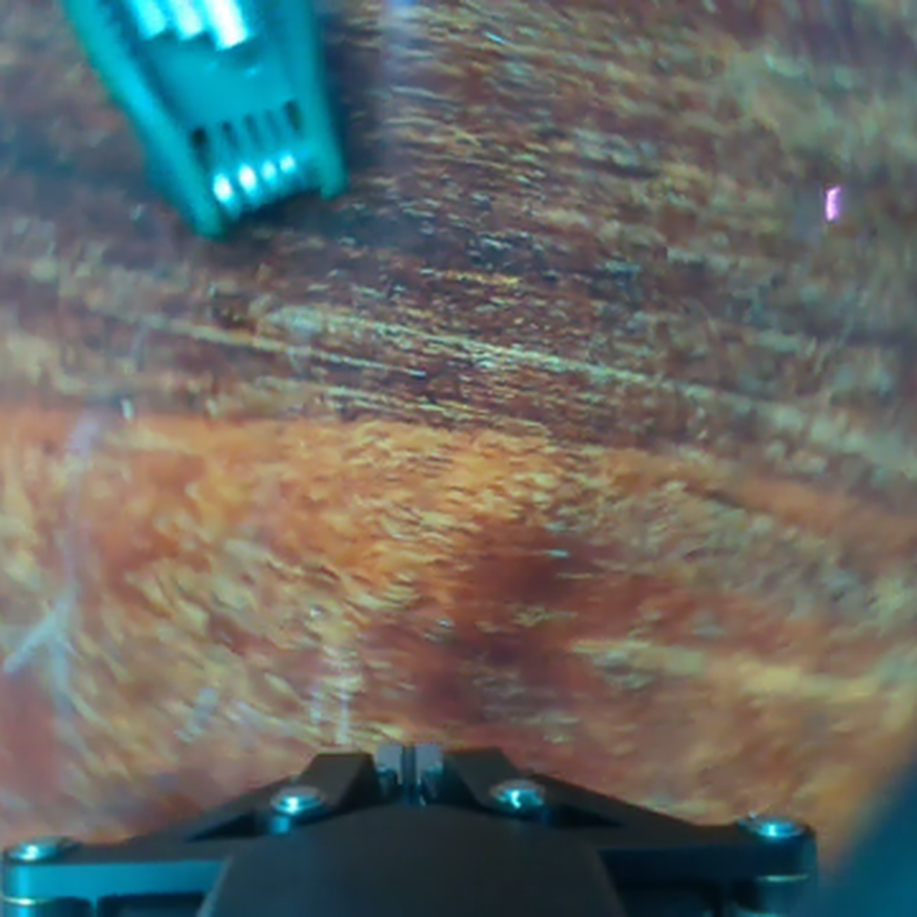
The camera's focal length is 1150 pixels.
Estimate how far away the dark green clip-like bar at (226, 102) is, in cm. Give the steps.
Physical span ≈ 4.1 cm
Edges: (130, 120), (325, 84)
Span in pixels = √((325 − 130)² + (120 − 84)²) = 198 px
Distance from the camera = focal length × physical span ÷ span in pixels = 1150 × 4.1 ÷ 198 = 23.8 cm
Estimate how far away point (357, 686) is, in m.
0.279
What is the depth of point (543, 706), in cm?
28.9
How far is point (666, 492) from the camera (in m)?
0.289
